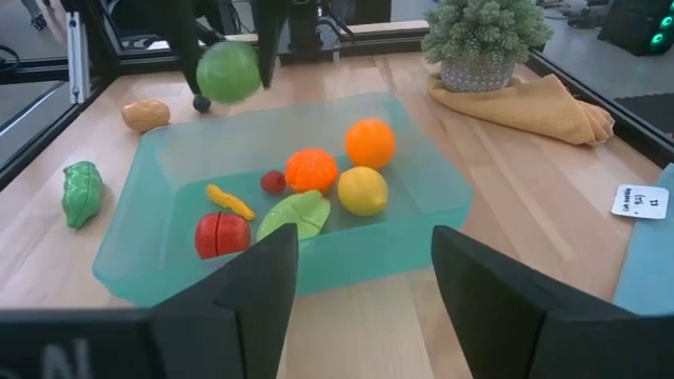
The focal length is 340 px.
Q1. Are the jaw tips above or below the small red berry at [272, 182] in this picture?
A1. The jaw tips appear below the small red berry at [272, 182] in the picture.

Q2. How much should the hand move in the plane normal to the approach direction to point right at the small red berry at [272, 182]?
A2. It's 75 mm left and 60 mm down.

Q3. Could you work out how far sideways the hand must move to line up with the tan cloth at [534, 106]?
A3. Looks like 229 mm right.

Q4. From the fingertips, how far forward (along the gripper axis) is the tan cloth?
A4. I'd say 322 mm.

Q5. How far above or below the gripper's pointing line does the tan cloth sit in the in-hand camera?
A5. Offset is 3 mm up.

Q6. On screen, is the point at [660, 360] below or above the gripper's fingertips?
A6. In the shot, the point at [660, 360] is below the gripper's fingertips.

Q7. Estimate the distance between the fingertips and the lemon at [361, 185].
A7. It's 188 mm.

